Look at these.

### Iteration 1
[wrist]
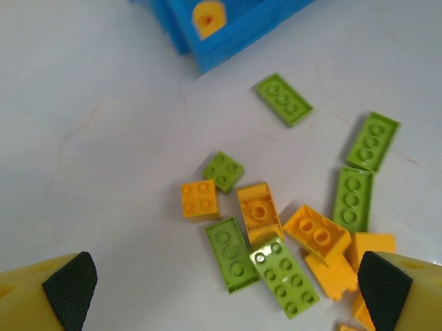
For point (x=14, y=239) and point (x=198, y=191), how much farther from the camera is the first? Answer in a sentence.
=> Along the viewing axis, point (x=14, y=239) lies beyond point (x=198, y=191) by 1.7 inches.
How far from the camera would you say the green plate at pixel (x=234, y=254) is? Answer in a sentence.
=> The range from the camera to the green plate at pixel (x=234, y=254) is 10.0 inches.
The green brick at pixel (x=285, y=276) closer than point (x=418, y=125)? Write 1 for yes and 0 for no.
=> 1
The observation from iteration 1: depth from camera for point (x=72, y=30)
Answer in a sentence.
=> Looking through the camera, point (x=72, y=30) is about 15.4 inches away.

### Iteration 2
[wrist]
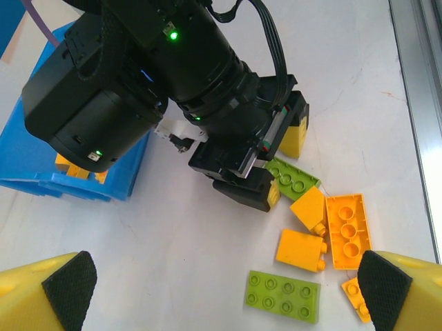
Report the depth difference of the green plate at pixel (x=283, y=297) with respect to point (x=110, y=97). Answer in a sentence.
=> The extra depth of the green plate at pixel (x=283, y=297) over point (x=110, y=97) is 3.2 inches.
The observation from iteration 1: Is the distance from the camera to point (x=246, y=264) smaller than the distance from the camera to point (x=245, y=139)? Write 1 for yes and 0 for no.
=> 1

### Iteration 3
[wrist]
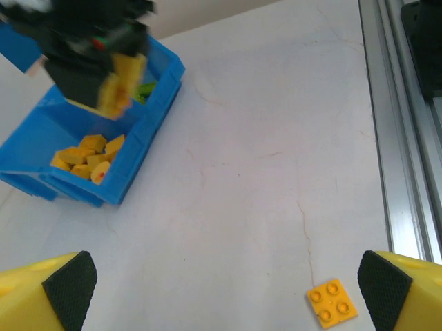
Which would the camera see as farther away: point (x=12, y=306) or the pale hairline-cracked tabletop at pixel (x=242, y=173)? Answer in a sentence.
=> Comparing how far point (x=12, y=306) and the pale hairline-cracked tabletop at pixel (x=242, y=173) are from the camera, the farther is the pale hairline-cracked tabletop at pixel (x=242, y=173).
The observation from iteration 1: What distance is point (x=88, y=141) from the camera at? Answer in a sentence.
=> Point (x=88, y=141) is at a depth of 12.8 inches.
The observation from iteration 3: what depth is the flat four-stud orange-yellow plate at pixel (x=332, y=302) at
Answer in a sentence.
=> Relative to the camera, the flat four-stud orange-yellow plate at pixel (x=332, y=302) sits at a depth of 9.1 inches.
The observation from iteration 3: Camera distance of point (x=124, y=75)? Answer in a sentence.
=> The range from the camera to point (x=124, y=75) is 10.9 inches.
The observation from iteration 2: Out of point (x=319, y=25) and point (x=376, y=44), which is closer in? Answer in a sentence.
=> Between point (x=319, y=25) and point (x=376, y=44), the one closer to the camera is point (x=376, y=44).
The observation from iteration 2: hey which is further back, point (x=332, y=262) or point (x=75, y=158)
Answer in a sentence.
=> Looking at point (x=332, y=262) and point (x=75, y=158), the one further back is point (x=332, y=262).
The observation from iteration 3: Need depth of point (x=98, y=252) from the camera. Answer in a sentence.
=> The camera sees point (x=98, y=252) at a depth of 15.3 inches.
